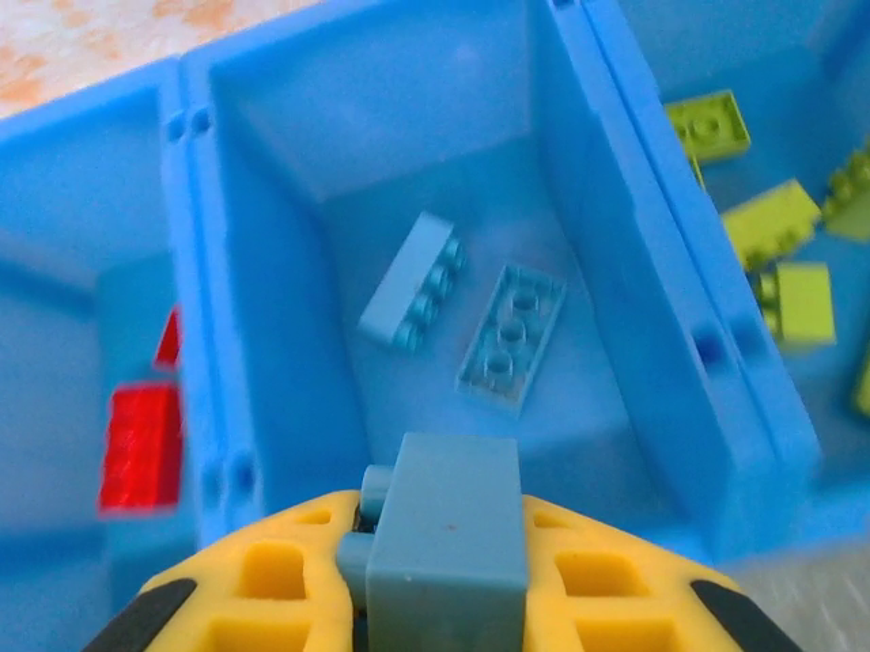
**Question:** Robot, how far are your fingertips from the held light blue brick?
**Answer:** 1.3 in

